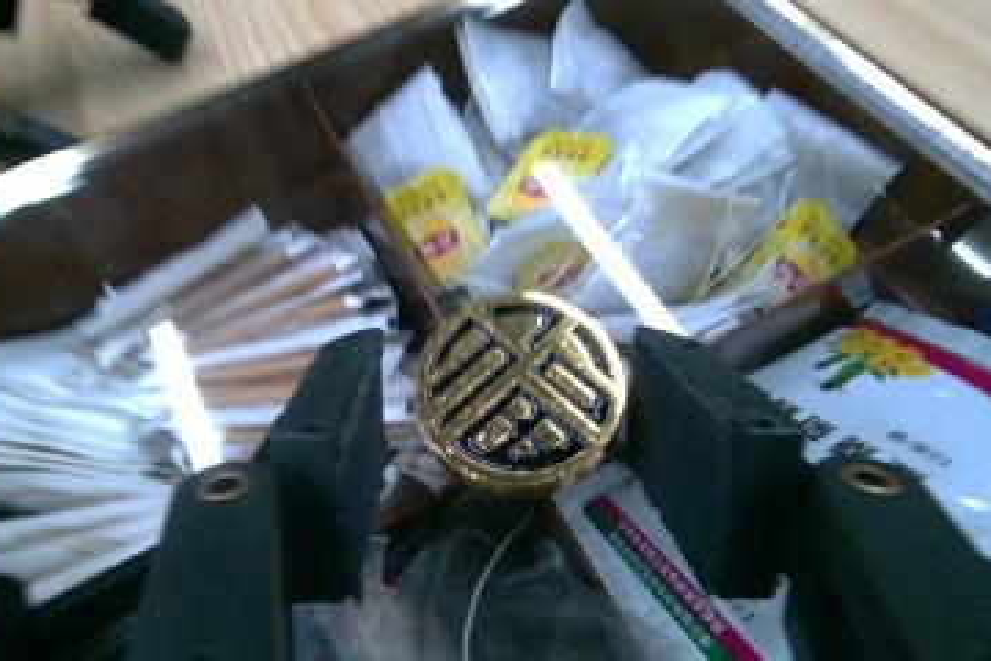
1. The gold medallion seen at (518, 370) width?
1.1 in
